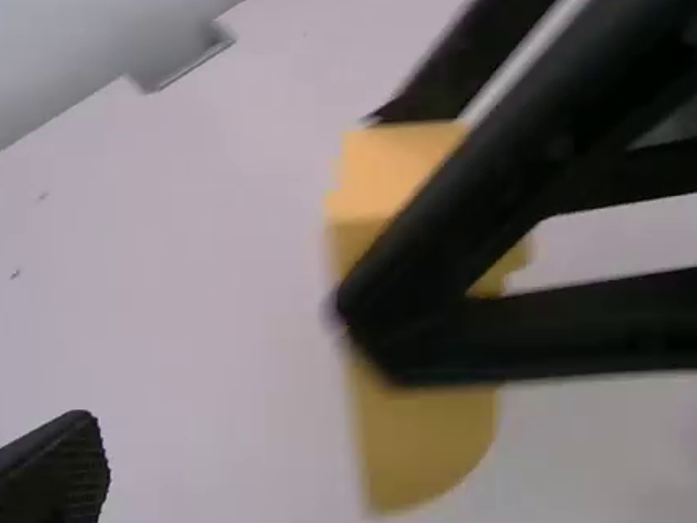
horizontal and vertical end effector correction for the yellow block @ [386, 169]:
Left 0.1in / up 1.6in.
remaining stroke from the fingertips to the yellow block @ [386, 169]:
0.5in.
